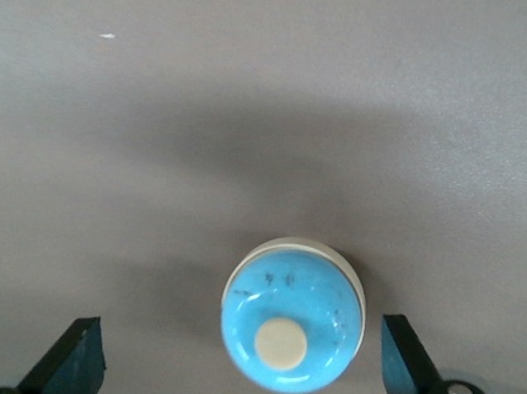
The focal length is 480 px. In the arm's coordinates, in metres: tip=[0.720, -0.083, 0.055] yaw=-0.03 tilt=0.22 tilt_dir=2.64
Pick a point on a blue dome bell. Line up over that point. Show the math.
Blue dome bell: pixel (291, 332)
Where the gripper would land: (254, 305)
Offset right in the picture ≈ 0.014 m
Offset up in the picture ≈ -0.009 m
Picture right, in the arm's axes = (cos(yaw), sin(yaw)) = (cos(-0.03), sin(-0.03)) = (1.000, -0.030)
Picture up, in the arm's axes = (-sin(yaw), cos(yaw)) = (0.030, 1.000)
Move = offset right * picture right + offset up * picture up = 0.014 * (1.000, -0.030) + (-0.009) * (0.030, 1.000) = (0.014, -0.009) m
New position = tip + move = (0.720, -0.083) + (0.014, -0.009) = (0.734, -0.092) m
Length of the move = sqrt(0.014^2 + (-0.009)^2) = 0.017 m
Already lined up (within 0.02 m)? 0.017 < 0.02, so yes
